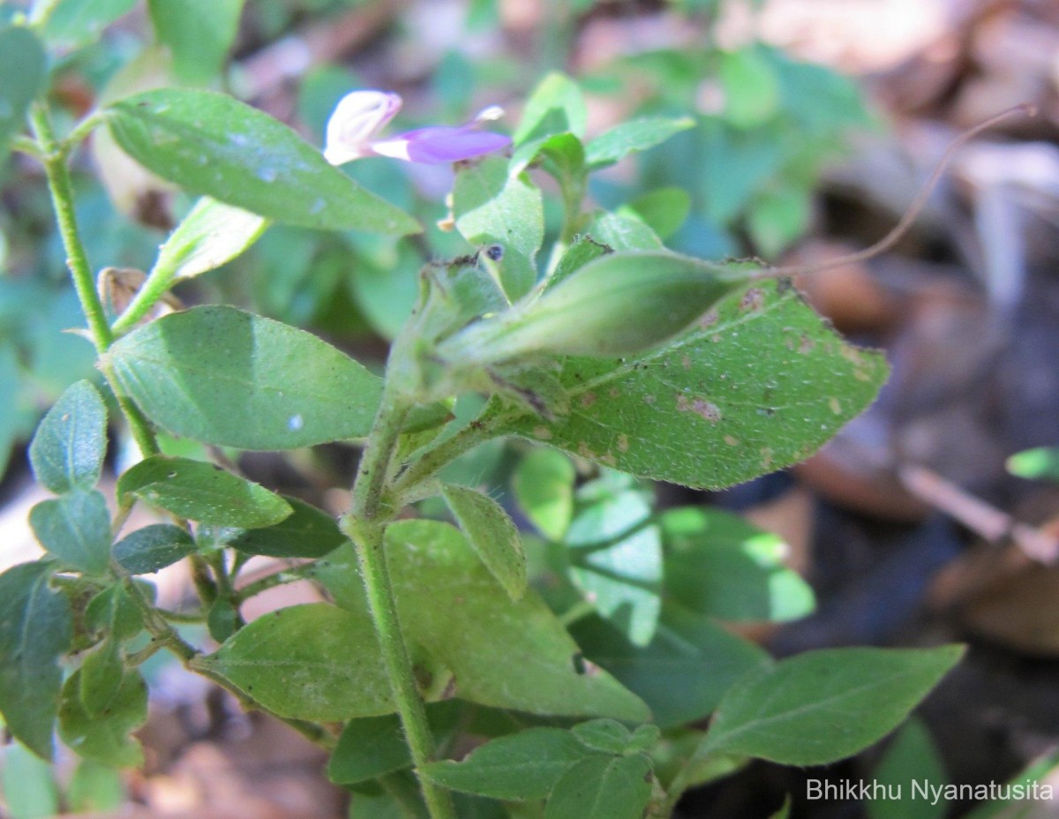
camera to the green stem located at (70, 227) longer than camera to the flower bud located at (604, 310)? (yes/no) yes
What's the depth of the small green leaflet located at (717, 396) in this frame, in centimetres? 9.1 centimetres
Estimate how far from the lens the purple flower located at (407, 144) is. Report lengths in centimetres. 10.3 centimetres
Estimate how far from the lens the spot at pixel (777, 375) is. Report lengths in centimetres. 9.1 centimetres
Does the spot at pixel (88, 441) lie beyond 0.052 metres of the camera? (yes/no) yes
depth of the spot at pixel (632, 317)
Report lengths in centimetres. 7.7 centimetres
